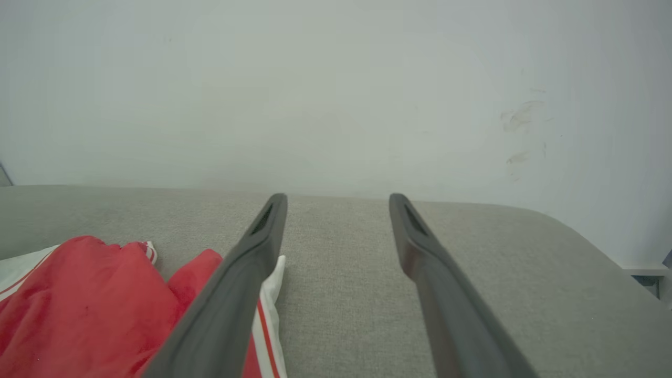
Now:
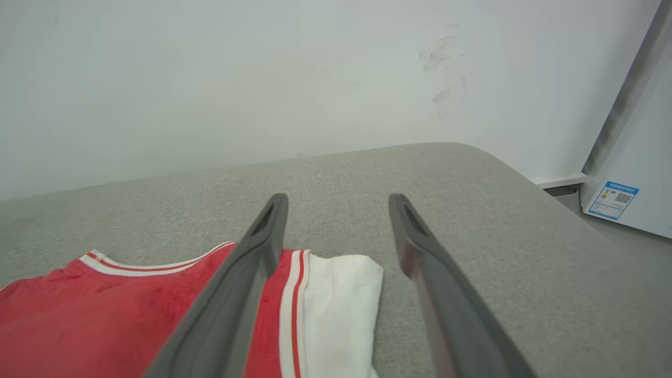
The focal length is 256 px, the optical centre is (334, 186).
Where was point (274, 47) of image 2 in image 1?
[358, 90]
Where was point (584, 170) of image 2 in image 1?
[665, 261]
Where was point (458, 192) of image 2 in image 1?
[549, 271]
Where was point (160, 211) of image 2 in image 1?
[234, 230]
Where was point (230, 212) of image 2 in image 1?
[303, 246]
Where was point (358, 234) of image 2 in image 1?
hidden
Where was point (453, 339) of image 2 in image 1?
on the gripper
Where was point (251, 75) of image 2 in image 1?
[331, 113]
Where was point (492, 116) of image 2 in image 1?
[570, 187]
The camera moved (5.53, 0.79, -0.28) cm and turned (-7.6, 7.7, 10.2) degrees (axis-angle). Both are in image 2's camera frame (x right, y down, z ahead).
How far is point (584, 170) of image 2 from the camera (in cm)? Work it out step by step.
In image 1: (665, 261)
Lens distortion: too large to triangulate
Depth ≈ 76.2 cm
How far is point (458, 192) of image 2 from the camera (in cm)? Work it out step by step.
In image 1: (549, 271)
Lens distortion: too large to triangulate
Depth ≈ 31.0 cm
